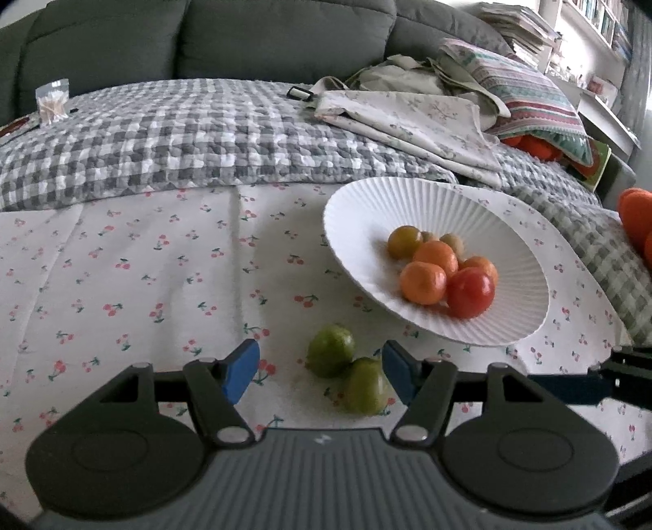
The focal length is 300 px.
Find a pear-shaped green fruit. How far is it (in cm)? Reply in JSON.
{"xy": [364, 390], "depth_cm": 16.1}
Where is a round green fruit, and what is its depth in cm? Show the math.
Pixel: (330, 356)
Edges: (313, 338), (349, 365)
Size in the image = √((349 − 313)² + (365 − 338)²) = 45 px
Physical size ≈ 2.8 cm
Distance from the camera = focal length × physical size ÷ size in the image = 300 × 2.8 ÷ 45 = 18.7 cm
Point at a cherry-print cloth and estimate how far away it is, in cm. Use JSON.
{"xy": [122, 265], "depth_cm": 22.1}
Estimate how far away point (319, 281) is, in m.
0.245
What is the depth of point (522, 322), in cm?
19.6
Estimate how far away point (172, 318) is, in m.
0.195
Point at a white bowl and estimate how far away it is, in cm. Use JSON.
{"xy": [443, 203], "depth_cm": 31.2}
